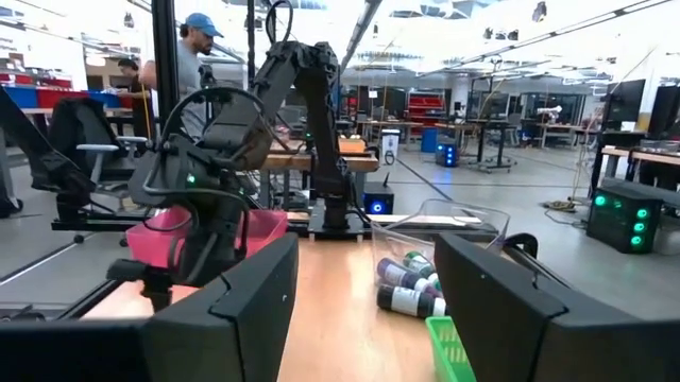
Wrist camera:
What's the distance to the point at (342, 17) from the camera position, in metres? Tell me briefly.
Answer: Approximately 4.70 m.
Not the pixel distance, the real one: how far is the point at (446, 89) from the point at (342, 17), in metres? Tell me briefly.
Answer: I'd say 2.06 m.
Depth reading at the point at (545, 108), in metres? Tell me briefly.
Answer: It's roughly 5.50 m from the lens.
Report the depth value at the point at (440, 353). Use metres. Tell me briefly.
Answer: Depth: 0.36 m.
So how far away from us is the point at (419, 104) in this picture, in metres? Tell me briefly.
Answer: Depth: 5.63 m.
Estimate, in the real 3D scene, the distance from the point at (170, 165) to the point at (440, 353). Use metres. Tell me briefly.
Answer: Looks like 0.34 m.
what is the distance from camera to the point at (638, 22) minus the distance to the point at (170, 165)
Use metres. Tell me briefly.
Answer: About 3.52 m further away.
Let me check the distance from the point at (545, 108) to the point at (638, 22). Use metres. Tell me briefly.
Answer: Approximately 1.74 m.
